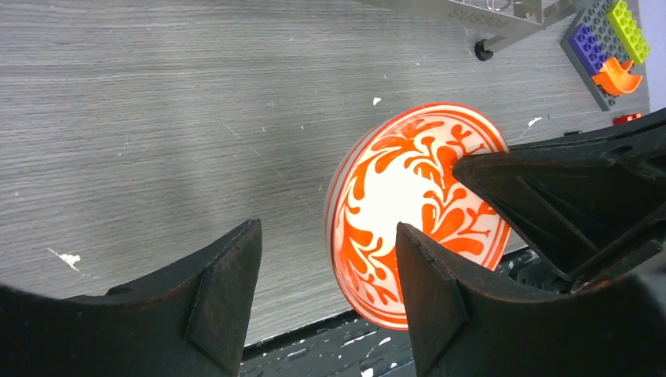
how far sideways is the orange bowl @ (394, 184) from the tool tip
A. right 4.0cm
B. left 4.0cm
A
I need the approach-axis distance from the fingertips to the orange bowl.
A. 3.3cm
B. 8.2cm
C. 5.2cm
C
